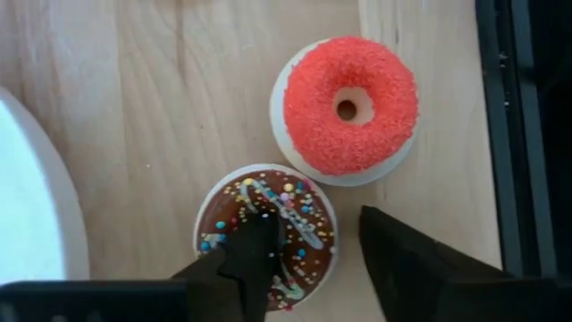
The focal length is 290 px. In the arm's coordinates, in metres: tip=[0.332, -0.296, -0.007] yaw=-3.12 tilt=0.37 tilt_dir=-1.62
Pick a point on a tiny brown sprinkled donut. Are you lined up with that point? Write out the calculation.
Tiny brown sprinkled donut: pixel (294, 201)
Going straight down, the gripper lands at: (315, 214)
Gap right in the picture ≈ -0.009 m
Gap up in the picture ≈ 0.006 m
Picture right, in the arm's axes = (cos(yaw), sin(yaw)) = (cos(-3.12), sin(-3.12)) = (-1.000, -0.022)
Picture up, in the arm's axes = (-sin(yaw), cos(yaw)) = (0.022, -1.000)
Move = gap right × picture right + gap up × picture up = -0.009 × (-1.000, -0.022) + 0.006 × (0.022, -1.000) = (0.009, -0.006) m
Target = tip + move = (0.332, -0.296) + (0.009, -0.006) = (0.341, -0.302) m
Distance to move = √(0.009² + (-0.006)²) = 0.011 m
Lined up (within 0.02 m)? 0.011 < 0.02, so yes
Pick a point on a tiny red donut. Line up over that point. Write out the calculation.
Tiny red donut: pixel (349, 103)
Going straight down, the gripper lands at: (315, 214)
Gap right in the picture ≈ 0.010 m
Gap up in the picture ≈ 0.038 m
Picture right, in the arm's axes = (cos(yaw), sin(yaw)) = (cos(-3.12), sin(-3.12)) = (-1.000, -0.022)
Picture up, in the arm's axes = (-sin(yaw), cos(yaw)) = (0.022, -1.000)
Move = gap right × picture right + gap up × picture up = 0.010 × (-1.000, -0.022) + 0.038 × (0.022, -1.000) = (-0.009, -0.038) m
Target = tip + move = (0.332, -0.296) + (-0.009, -0.038) = (0.323, -0.334) m
Distance to move = √((-0.009)² + (-0.038)²) = 0.039 m
Lined up before the move (within 0.02 m)? 0.039 ≥ 0.02, so no
